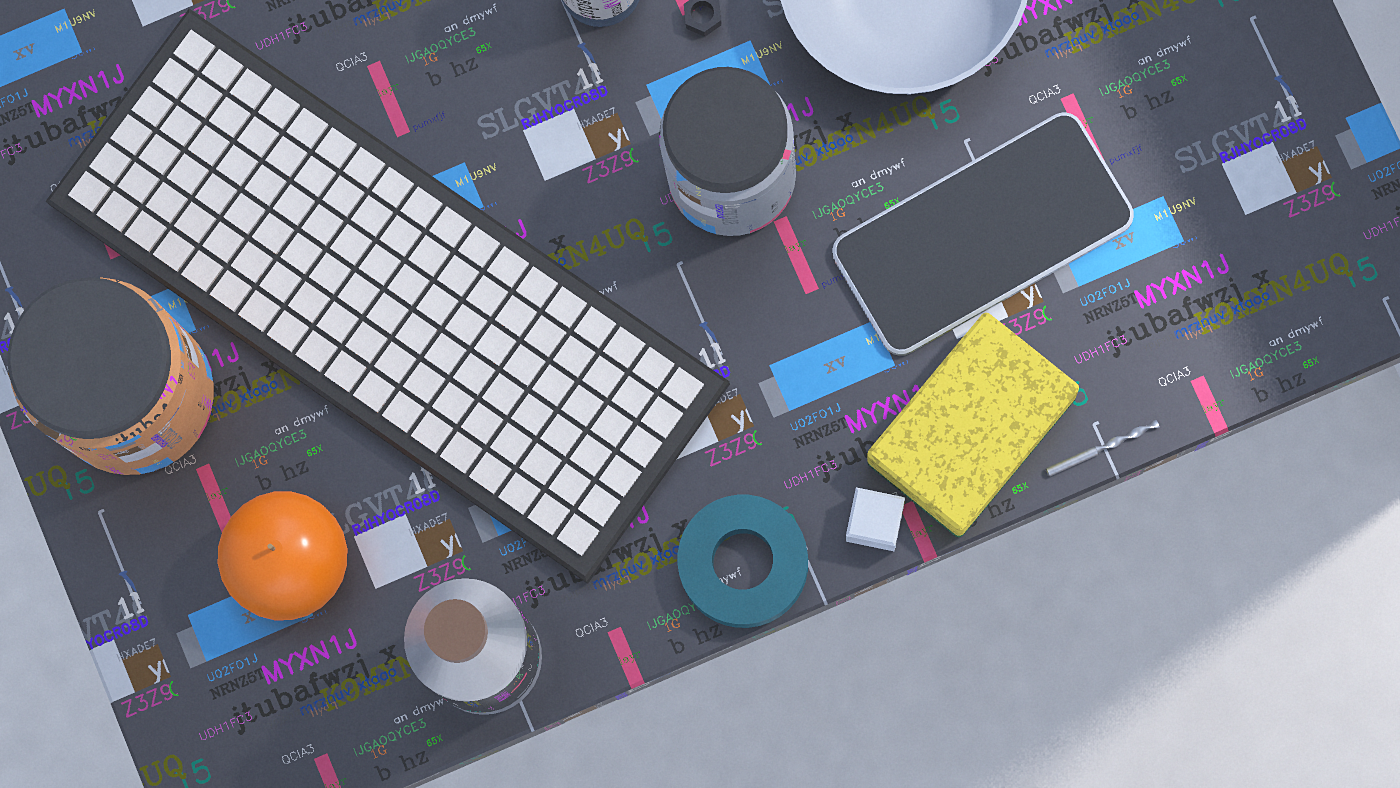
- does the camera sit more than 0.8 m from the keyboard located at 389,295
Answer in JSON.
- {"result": true}
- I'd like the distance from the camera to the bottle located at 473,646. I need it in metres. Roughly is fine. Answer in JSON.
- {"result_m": 1.7}
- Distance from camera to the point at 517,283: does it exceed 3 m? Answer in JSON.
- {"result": false}
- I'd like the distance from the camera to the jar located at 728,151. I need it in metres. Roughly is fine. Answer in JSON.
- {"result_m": 1.8}
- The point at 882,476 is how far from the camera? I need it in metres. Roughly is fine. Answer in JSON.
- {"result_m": 1.9}
